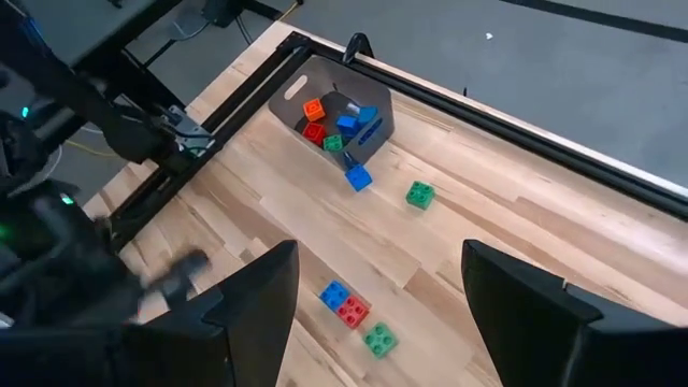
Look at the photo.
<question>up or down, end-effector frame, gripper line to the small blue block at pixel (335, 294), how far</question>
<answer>down by 246 mm</answer>
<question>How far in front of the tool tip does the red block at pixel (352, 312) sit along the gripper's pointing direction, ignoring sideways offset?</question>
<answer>292 mm</answer>
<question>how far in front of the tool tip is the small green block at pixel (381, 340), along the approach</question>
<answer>254 mm</answer>
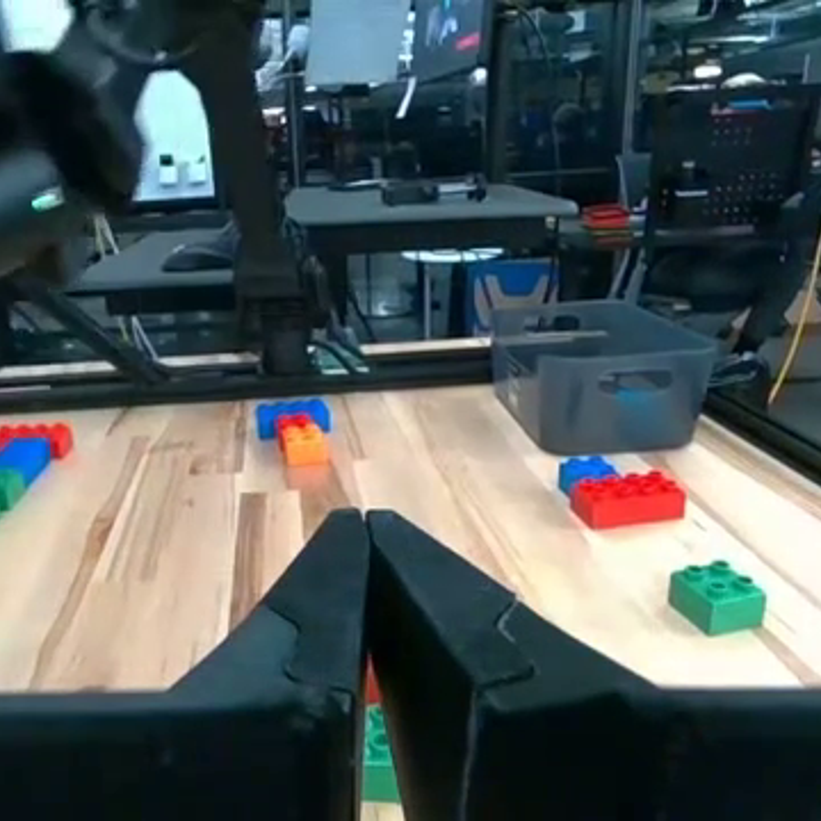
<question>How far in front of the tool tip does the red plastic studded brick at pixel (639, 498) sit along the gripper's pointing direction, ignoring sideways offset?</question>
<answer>332 mm</answer>
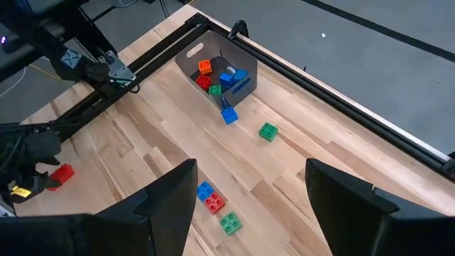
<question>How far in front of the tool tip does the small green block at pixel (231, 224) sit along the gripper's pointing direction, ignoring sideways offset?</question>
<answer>254 mm</answer>
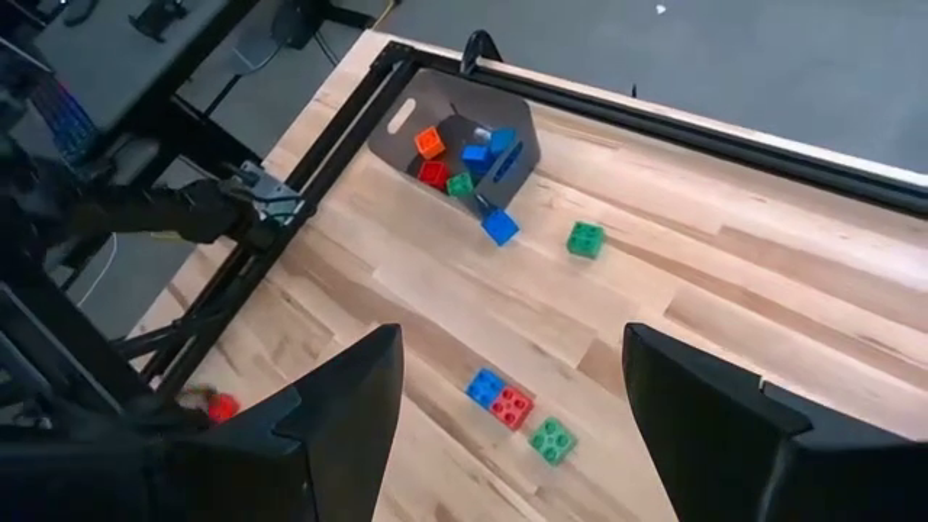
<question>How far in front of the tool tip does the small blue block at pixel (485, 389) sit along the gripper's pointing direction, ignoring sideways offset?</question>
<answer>316 mm</answer>
